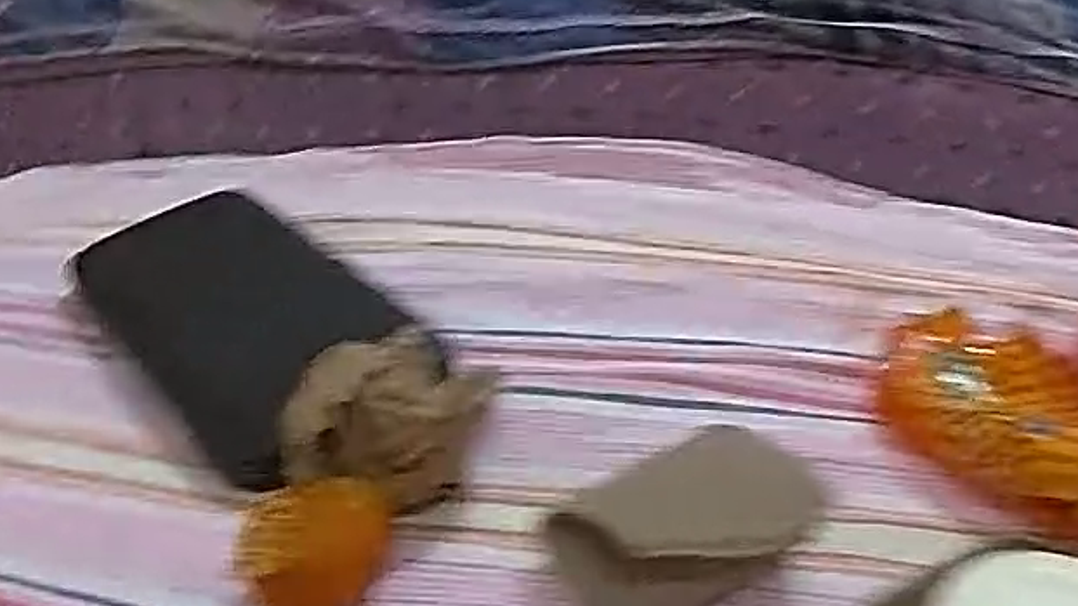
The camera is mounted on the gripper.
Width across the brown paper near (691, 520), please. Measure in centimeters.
3.7 centimeters.
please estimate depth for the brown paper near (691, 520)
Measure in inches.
9.5 inches.
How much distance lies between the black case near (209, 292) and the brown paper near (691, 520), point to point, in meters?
0.192 meters.
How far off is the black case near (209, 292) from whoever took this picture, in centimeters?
33.3 centimeters.
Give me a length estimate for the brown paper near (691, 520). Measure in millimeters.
61 millimeters.
